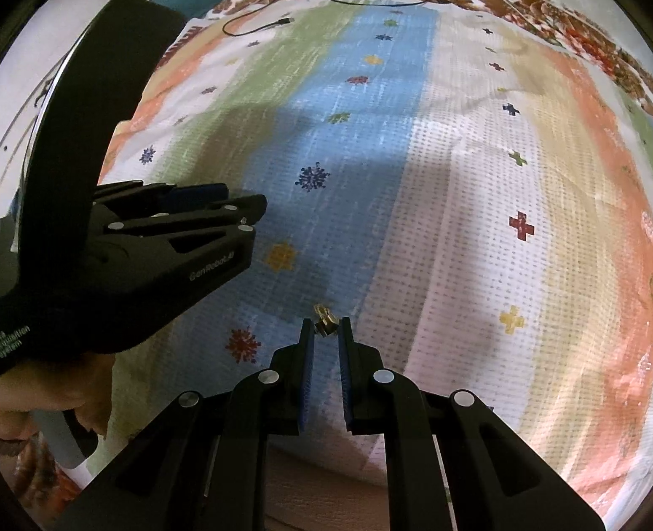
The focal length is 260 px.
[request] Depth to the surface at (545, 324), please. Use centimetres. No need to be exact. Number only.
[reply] 11
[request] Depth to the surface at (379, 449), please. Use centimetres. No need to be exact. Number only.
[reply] 11
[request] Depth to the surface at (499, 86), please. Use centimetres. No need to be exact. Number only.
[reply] 17
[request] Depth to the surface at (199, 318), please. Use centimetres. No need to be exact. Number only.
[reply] 15
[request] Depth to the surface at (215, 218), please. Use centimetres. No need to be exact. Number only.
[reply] 10
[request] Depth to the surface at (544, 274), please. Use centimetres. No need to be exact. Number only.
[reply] 12
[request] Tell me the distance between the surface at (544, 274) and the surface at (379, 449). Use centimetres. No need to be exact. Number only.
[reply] 14
